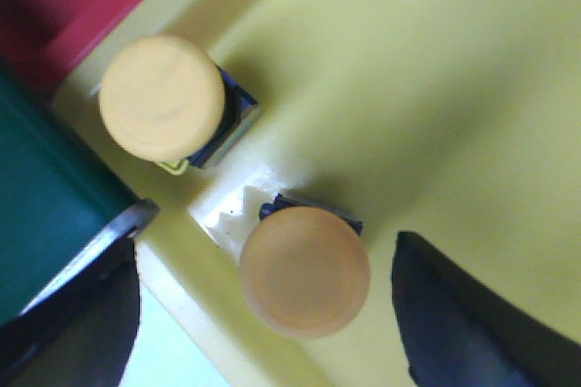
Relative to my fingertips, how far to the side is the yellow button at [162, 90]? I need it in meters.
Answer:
0.034 m to the left, approximately.
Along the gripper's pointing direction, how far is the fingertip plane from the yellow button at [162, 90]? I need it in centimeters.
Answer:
It's 4.4 cm.
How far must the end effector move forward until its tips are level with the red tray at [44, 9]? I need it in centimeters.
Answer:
The red tray at [44, 9] is 13.8 cm ahead.
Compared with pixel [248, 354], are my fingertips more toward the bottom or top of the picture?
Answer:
The fingertips are closer to the top edge than pixel [248, 354].
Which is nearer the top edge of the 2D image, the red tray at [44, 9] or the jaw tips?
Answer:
The red tray at [44, 9] is nearer the top of the 2D image than the jaw tips.
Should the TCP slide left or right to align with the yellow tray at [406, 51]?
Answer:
Right, no doubt.
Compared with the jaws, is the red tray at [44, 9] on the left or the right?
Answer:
Left, no doubt.
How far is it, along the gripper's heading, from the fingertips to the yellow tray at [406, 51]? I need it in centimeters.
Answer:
Around 11.5 cm to go.
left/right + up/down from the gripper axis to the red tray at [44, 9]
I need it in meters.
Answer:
Move the gripper 0.108 m to the left and 0.048 m up.
